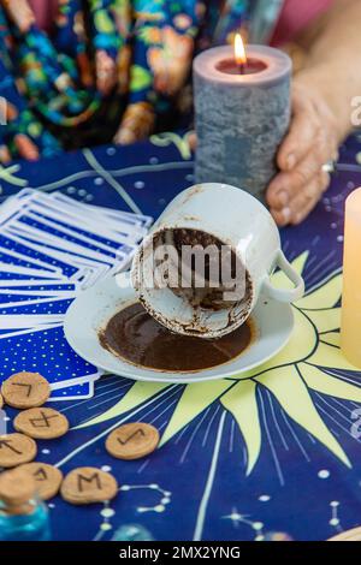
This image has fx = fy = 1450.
The width of the lit candle at pixel [241, 113] is 2.3in.
Measured in 3D, the distance from the round wooden disc at pixel [88, 486] to the lit candle at pixel [241, 113] is 11.4in.
The overall length of the round wooden disc at pixel [88, 486] works out to 1.1in.
The estimated depth of the round wooden disc at pixel [88, 486] from the camera is 28.1in.
For the white coffee cup versus the lit candle at pixel [241, 113], closer to the camera is the white coffee cup.
The camera is separated from the white saucer by 32.9in.
In the real scene, the white coffee cup at pixel [231, 233] and the white saucer at pixel [122, 297] are separated by 3.7in, point to point.
The longest visible dimension of the white saucer is 4.9in.
